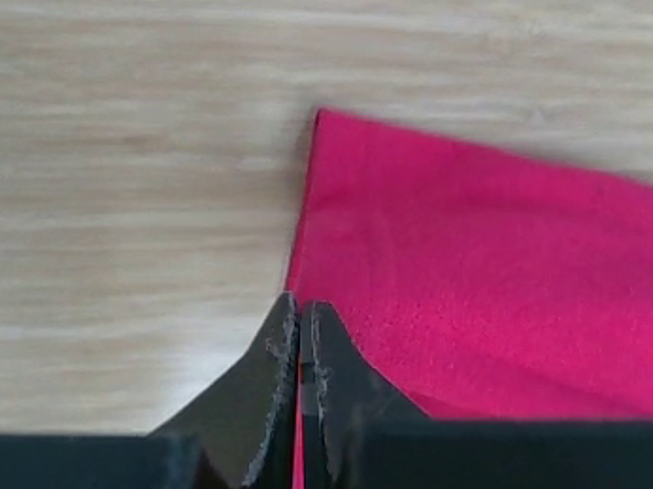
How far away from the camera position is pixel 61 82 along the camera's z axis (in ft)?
0.705

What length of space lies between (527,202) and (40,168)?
0.154 m

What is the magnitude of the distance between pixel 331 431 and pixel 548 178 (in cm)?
18.6

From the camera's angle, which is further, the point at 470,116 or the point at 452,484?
the point at 470,116

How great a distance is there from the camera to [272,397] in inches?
3.72

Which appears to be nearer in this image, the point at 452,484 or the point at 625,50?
the point at 452,484

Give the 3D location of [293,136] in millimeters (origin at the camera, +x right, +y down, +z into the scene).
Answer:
(-10, -34, 232)

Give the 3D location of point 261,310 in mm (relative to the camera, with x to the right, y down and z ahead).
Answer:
(-21, 21, 238)

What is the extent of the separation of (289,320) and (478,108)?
0.138 m

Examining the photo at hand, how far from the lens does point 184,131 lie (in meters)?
0.225

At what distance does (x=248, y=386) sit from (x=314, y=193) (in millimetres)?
140

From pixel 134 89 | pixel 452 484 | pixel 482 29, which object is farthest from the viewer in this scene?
pixel 482 29

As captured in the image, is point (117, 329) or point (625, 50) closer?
point (117, 329)

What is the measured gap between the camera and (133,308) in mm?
229

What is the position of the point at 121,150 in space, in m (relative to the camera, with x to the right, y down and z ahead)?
(-0.062, -0.028, 0.222)

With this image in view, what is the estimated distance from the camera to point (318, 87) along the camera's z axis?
23.2 cm

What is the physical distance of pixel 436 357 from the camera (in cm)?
24.5

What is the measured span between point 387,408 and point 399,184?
15.4cm

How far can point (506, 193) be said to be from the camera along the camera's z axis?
0.803 ft

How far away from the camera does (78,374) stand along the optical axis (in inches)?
8.96

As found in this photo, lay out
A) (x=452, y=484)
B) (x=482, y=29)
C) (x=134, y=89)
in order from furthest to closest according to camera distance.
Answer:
(x=482, y=29)
(x=134, y=89)
(x=452, y=484)

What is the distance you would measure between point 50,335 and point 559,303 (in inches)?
6.49

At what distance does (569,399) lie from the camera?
0.258 meters
